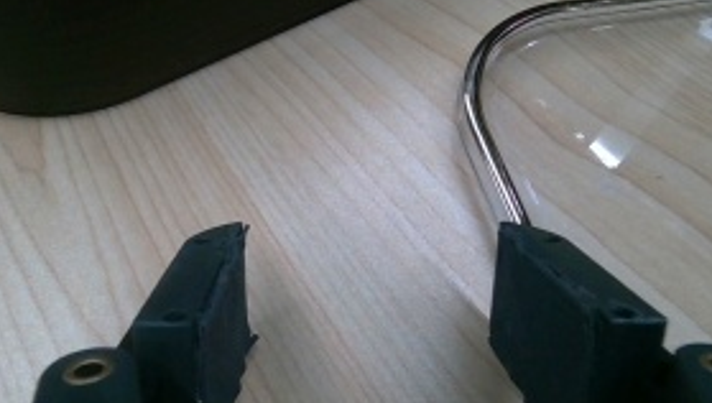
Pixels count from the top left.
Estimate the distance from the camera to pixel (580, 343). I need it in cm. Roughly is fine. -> 7
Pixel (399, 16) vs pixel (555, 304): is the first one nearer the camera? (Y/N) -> N
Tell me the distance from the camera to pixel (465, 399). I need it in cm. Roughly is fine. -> 10
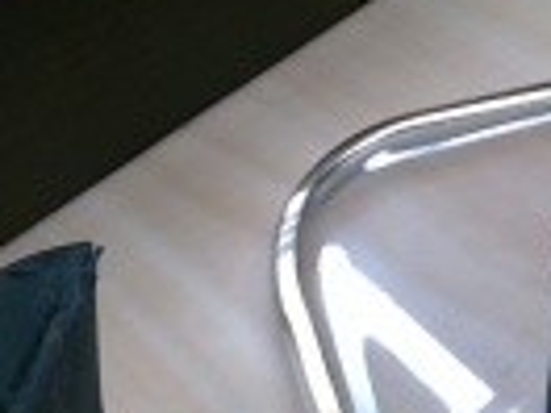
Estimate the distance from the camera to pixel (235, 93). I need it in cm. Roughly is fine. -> 22
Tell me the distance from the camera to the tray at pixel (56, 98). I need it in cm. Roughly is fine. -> 18
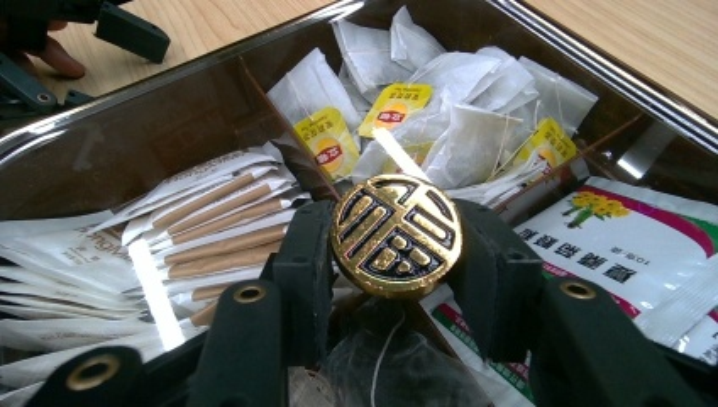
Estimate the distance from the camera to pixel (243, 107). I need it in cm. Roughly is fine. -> 19
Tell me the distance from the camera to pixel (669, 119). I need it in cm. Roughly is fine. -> 14
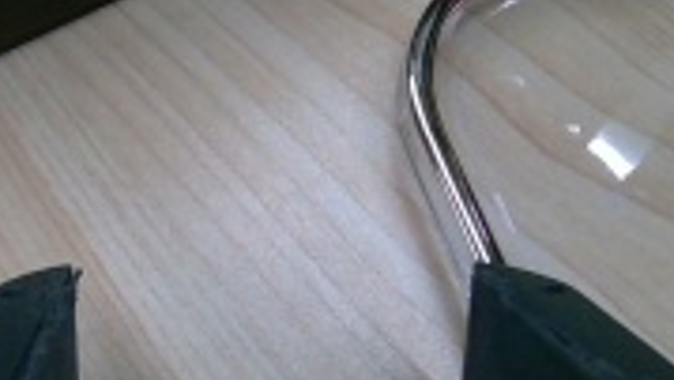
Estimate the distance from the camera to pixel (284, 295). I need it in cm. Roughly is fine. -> 12
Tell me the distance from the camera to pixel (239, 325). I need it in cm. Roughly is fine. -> 11
